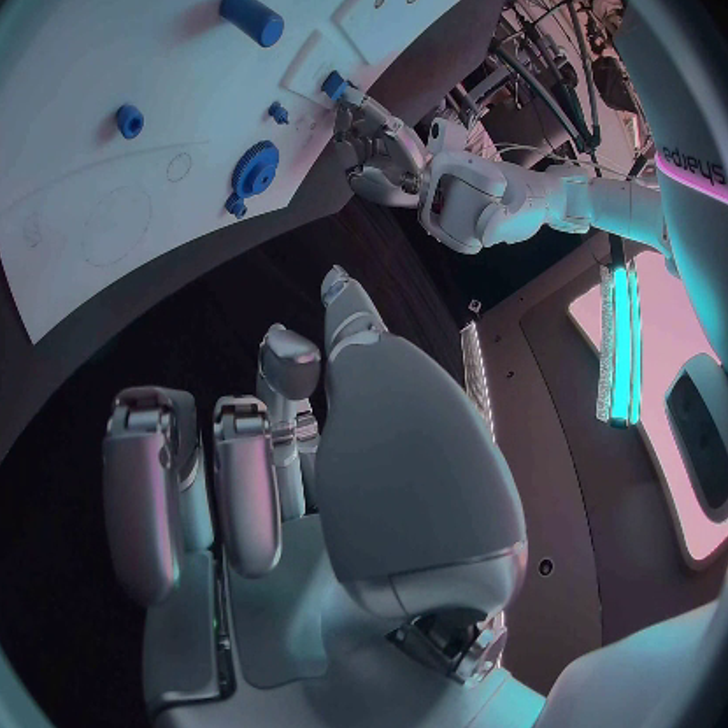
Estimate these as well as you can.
<question>Say which is more distant from the camera: the spot at pixel (181, 271) or the spot at pixel (497, 278). Use a full sentence.</question>
<answer>For the spot at pixel (181, 271) versus the spot at pixel (497, 278), the deeper object is the spot at pixel (497, 278).</answer>
<question>How far away from the viewer does the spot at pixel (537, 256) sit? Use a full sentence.</question>
<answer>The spot at pixel (537, 256) lies at roughly 2.25 m from the camera.</answer>
<question>How far off is the spot at pixel (493, 390) from whoever took this picture? Use a full sentence.</question>
<answer>Seen from the camera, the spot at pixel (493, 390) lies at a depth of 1.91 m.</answer>
<question>From the camera, how far is the spot at pixel (506, 309)? Use a full sentence.</question>
<answer>The distance between the lens and the spot at pixel (506, 309) is 2.39 m.</answer>
<question>Which is farther from the spot the photo was taken from, the spot at pixel (500, 374) or the spot at pixel (551, 435)? Use a full sentence.</question>
<answer>For the spot at pixel (500, 374) versus the spot at pixel (551, 435), the deeper object is the spot at pixel (500, 374).</answer>
<question>Estimate the distance that separates the spot at pixel (551, 435) and the spot at pixel (181, 271). Use a full sentence.</question>
<answer>As the crow flies, the spot at pixel (551, 435) to the spot at pixel (181, 271) is 1.95 m.</answer>
